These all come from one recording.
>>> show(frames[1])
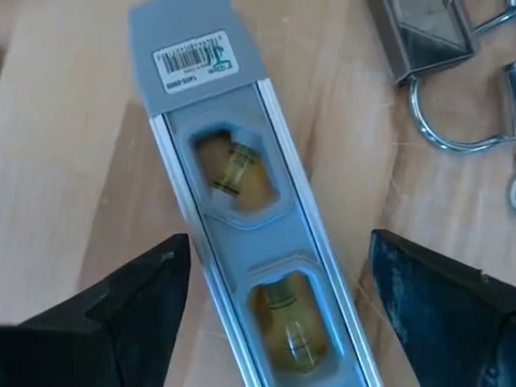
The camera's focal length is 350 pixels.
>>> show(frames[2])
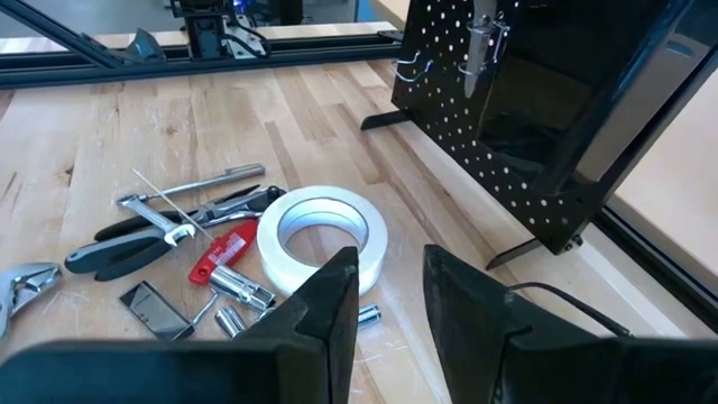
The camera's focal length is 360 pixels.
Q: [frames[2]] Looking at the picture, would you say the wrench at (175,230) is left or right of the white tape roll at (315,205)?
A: Left.
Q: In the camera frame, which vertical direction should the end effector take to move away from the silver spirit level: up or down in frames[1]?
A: Up.
